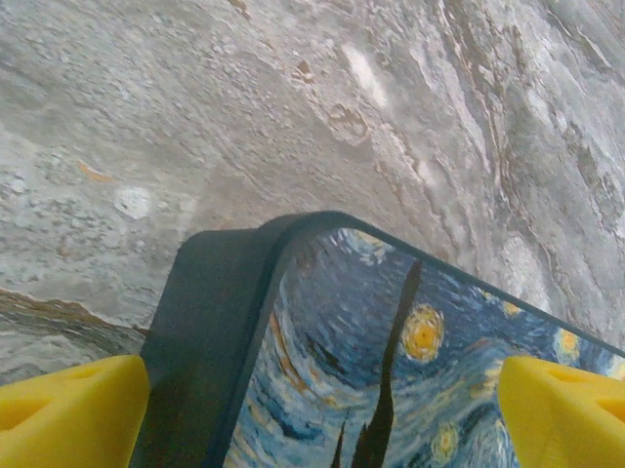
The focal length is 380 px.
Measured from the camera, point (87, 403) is 3 inches away.
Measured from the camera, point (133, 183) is 5 inches away.
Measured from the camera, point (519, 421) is 3 inches away.
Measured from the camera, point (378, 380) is 3 inches away.
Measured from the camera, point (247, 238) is 4 inches away.
